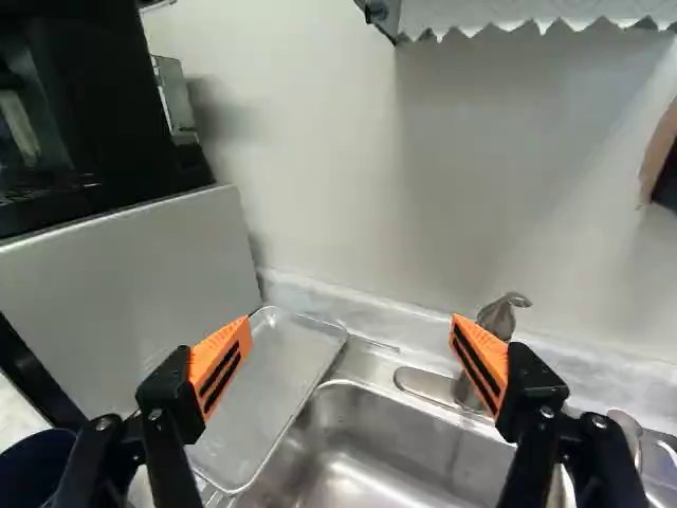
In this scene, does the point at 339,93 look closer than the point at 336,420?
Yes

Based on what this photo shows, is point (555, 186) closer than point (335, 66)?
Yes

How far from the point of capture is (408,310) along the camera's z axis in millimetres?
508

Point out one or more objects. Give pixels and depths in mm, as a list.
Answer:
- metal tray (280, 372): 489 mm

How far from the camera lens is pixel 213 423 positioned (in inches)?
15.79

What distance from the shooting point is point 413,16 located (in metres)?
0.179

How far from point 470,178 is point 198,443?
0.572 m

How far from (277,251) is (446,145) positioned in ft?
1.374

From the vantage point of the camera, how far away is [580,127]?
308 mm

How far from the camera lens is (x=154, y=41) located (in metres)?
0.490

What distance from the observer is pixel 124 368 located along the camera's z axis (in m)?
0.362

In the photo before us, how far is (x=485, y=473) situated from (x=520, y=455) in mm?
440

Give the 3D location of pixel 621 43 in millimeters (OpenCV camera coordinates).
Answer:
(304, -246, 261)

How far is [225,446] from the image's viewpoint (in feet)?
1.214

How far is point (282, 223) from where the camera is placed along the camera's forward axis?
56.5 cm

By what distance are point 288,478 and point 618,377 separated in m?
0.561

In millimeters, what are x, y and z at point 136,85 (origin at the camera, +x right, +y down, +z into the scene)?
(-285, -242, 332)
